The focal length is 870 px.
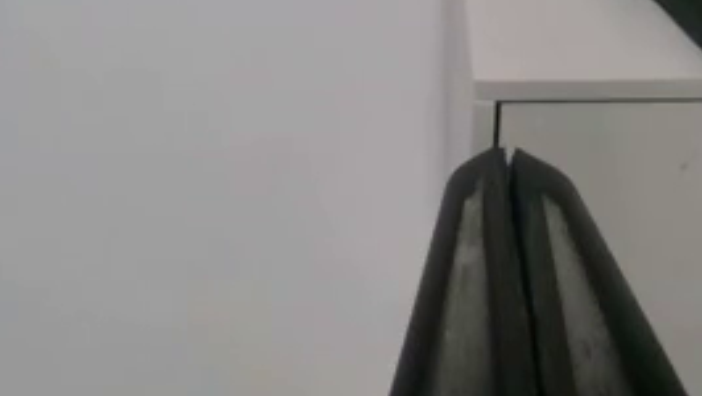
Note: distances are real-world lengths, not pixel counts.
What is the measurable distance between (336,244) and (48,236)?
25.8cm

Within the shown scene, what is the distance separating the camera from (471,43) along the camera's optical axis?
37.0 centimetres

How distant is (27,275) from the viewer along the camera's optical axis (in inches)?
33.04

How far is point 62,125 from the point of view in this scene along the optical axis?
73.2cm

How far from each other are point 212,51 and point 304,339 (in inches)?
12.95

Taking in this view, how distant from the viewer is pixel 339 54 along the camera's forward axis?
2.220 feet

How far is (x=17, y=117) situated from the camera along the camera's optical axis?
729mm

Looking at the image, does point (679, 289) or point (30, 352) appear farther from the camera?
point (30, 352)

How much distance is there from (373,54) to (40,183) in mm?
314

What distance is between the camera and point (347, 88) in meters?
0.696

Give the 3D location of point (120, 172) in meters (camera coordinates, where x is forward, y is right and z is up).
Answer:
(0.759, -0.194, 0.021)

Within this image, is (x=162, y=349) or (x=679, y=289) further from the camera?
(x=162, y=349)

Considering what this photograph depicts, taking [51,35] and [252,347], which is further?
[252,347]

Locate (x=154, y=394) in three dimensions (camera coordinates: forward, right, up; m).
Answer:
(0.946, -0.208, -0.211)

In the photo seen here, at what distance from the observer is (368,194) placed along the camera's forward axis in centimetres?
75.9

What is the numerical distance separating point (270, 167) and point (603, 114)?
42.7 cm

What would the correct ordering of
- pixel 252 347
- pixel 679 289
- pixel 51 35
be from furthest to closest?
pixel 252 347
pixel 51 35
pixel 679 289

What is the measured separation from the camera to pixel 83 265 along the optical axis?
2.712 ft

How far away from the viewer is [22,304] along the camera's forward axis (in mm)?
863

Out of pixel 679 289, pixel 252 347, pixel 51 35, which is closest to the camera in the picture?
pixel 679 289

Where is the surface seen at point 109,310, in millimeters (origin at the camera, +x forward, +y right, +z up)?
(864, -232, -109)

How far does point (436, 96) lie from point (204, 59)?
0.183 meters

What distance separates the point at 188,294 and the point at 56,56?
263 mm
